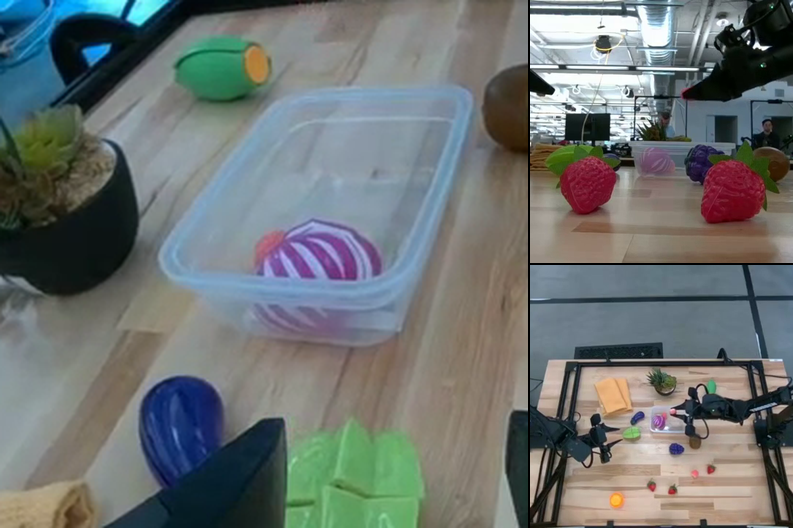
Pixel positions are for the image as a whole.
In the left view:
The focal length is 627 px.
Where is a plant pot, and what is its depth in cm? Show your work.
Location: (89, 224)
Edge pixels: (18, 277), (133, 186)
Apparent size = √((133 - 18)² + (277 - 186)²) = 147 px
Physical size ≈ 8.2 cm
Depth = focal length · physical size / apparent size = 627 · 8.2 / 147 = 35.0 cm
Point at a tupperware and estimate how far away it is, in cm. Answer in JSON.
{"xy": [399, 164], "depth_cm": 40.2}
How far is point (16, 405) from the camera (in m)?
0.316
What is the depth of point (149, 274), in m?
0.373
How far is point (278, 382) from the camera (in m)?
0.292
